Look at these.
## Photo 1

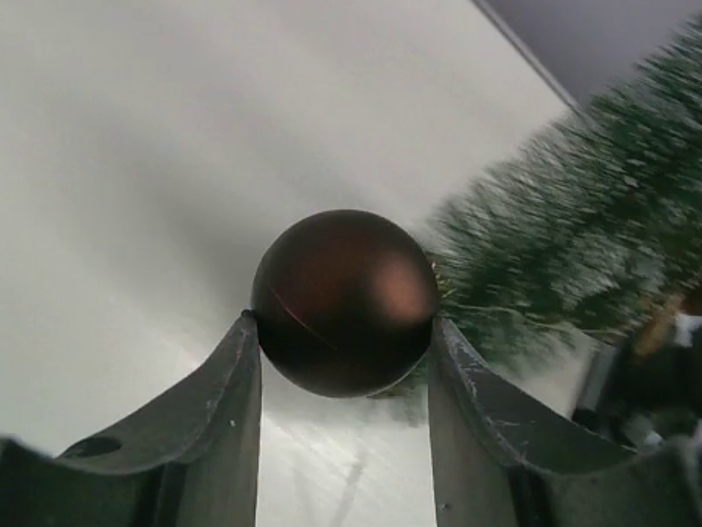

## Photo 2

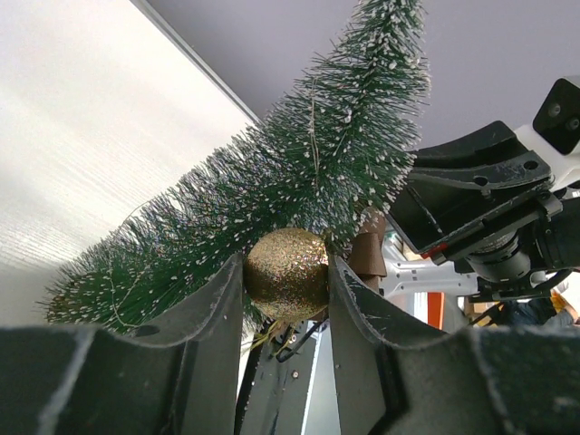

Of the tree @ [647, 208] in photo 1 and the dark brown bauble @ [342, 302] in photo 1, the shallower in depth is the dark brown bauble.
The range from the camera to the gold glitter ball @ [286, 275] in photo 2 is 5.3 inches.
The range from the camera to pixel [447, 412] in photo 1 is 4.1 inches.
